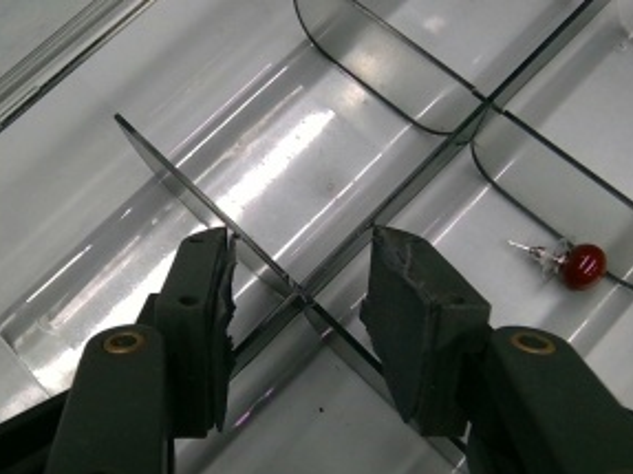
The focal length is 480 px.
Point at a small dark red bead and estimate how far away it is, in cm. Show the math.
Location: (583, 270)
Edge pixels: (582, 245), (582, 289)
Size in the image = 289 − 245 = 44 px
Actual size ≈ 1.0 cm
Distance from the camera = focal length × actual size ÷ size in the image = 480 × 1.0 ÷ 44 = 10.9 cm
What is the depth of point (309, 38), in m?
0.140
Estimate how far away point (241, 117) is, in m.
0.135
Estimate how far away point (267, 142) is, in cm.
13.3
